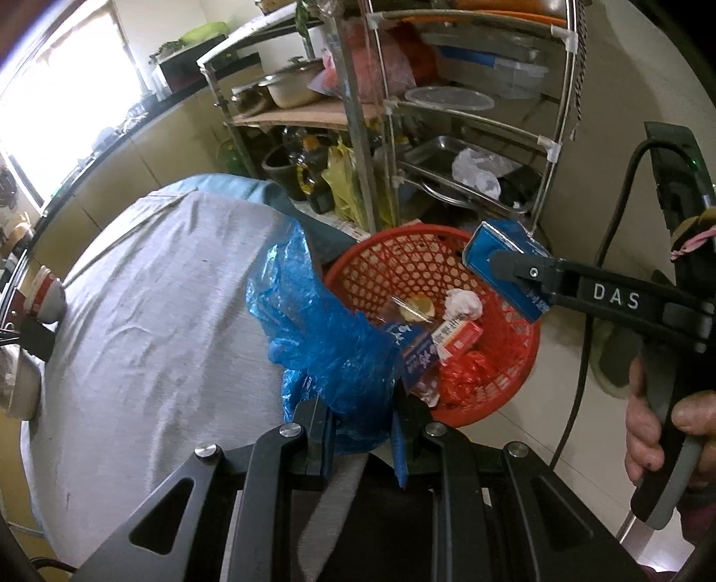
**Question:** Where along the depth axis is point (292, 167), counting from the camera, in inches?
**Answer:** Somewhere near 32.4 in.

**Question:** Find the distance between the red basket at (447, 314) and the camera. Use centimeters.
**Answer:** It's about 34.8 cm away.

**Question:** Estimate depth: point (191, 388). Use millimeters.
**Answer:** About 209 mm from the camera.

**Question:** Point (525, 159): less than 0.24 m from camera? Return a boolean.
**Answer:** false

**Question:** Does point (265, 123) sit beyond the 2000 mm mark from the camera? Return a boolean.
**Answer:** false

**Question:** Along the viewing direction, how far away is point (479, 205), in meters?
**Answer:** Point (479, 205) sits about 0.475 m away.

